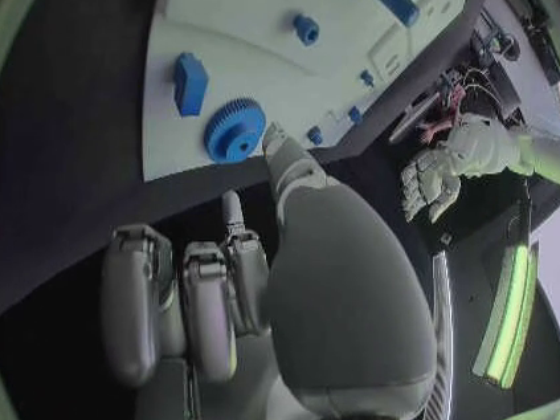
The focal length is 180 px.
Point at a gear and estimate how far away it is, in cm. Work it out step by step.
Pixel: (236, 127)
Edges: (209, 157), (260, 106)
Span in the image = √((260 − 209)² + (157 − 106)²) = 72 px
Real span ≈ 5.9 cm
Distance = focal length × real span ÷ span in the image = 180 × 5.9 ÷ 72 = 14.8 cm
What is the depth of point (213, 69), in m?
0.095
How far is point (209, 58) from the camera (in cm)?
8.7
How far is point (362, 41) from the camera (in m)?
0.140
